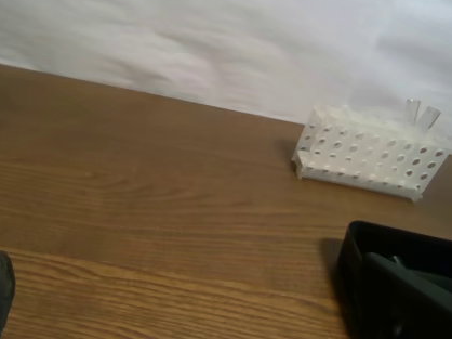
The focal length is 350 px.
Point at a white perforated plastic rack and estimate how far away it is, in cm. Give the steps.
Position in the image: (358, 151)
Edges: (304, 128), (446, 156)
Apparent size = sqrt((446 - 304)^2 + (156 - 128)^2) = 145 px
Actual size: about 18.5 cm
Depth = focal length * actual size / apparent size = 350 * 18.5 / 145 = 44.7 cm
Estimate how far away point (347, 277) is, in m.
0.33
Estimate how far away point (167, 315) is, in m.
0.27
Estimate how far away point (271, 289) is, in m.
0.31
